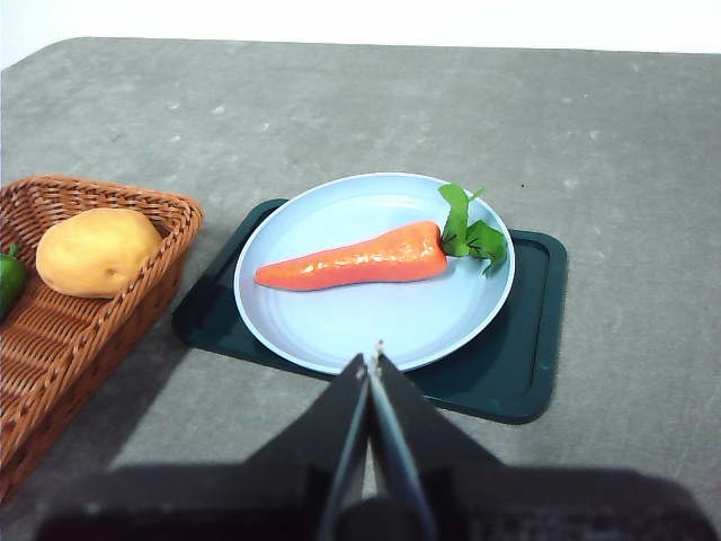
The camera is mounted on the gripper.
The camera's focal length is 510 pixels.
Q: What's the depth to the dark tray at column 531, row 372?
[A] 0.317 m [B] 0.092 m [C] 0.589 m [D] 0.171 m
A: [A]
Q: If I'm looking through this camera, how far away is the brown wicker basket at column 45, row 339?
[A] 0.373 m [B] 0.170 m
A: [A]
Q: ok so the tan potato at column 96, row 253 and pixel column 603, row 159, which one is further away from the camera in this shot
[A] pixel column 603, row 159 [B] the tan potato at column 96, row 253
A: [A]
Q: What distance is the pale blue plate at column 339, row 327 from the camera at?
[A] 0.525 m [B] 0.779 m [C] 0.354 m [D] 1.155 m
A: [C]
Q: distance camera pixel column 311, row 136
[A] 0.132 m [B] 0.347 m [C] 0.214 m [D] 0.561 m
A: [D]
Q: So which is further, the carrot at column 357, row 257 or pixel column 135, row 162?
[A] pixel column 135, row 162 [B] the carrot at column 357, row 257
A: [A]
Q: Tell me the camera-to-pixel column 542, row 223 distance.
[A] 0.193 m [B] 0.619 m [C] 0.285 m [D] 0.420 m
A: [D]
